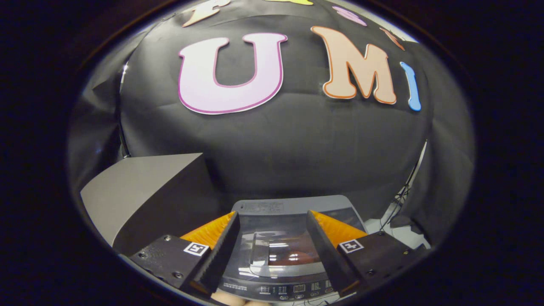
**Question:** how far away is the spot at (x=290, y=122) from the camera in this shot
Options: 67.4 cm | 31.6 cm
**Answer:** 31.6 cm

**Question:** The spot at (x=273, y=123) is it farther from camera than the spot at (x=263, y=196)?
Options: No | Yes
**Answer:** No

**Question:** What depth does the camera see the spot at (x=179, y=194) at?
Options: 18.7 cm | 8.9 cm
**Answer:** 18.7 cm

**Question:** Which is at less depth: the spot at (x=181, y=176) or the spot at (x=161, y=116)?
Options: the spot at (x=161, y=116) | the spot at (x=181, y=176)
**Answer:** the spot at (x=181, y=176)

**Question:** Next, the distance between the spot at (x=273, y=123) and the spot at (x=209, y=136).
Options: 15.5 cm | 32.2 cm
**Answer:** 15.5 cm

